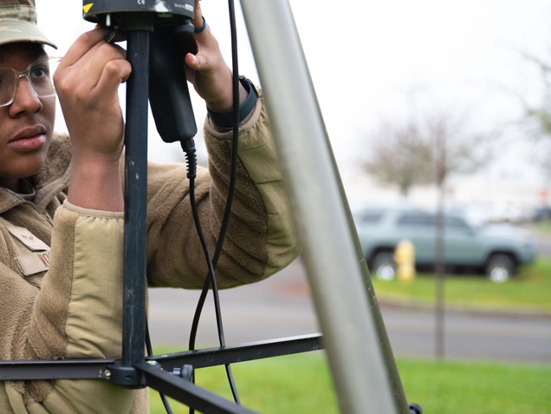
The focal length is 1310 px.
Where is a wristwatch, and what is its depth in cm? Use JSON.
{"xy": [242, 109], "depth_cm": 182.2}
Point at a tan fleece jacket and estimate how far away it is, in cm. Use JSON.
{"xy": [9, 287], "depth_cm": 167.2}
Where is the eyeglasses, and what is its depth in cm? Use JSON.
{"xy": [8, 82], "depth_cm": 188.7}
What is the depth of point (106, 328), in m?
1.563
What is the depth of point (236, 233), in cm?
195.6
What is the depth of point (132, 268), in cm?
150.9
